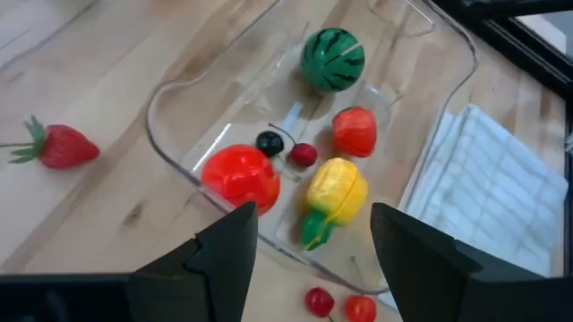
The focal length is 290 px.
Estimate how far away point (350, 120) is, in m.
0.267
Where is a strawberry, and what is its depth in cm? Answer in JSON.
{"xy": [58, 147], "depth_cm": 19.7}
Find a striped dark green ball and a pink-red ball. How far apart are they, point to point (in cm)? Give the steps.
Striped dark green ball: at (333, 59), depth ≈ 27.5 cm
Pink-red ball: at (239, 175), depth ≈ 19.7 cm
Gap across the image ≈ 13.1 cm
Depth gap = 27.5 - 19.7 = 7.8 cm
Total distance = sqrt(gap across the image^2 + depth gap^2) = sqrt(13.1^2 + 7.8^2) = 15.2 cm
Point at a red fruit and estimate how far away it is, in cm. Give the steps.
Location: (354, 131)
Opposite edges: (354, 106), (354, 156)
Apparent size = 156 - 106 = 50 px
Physical size ≈ 4.7 cm
Distance from the camera = focal length * physical size / apparent size = 290 * 4.7 / 50 = 27.3 cm
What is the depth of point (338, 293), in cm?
25.2
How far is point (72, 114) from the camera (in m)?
0.229
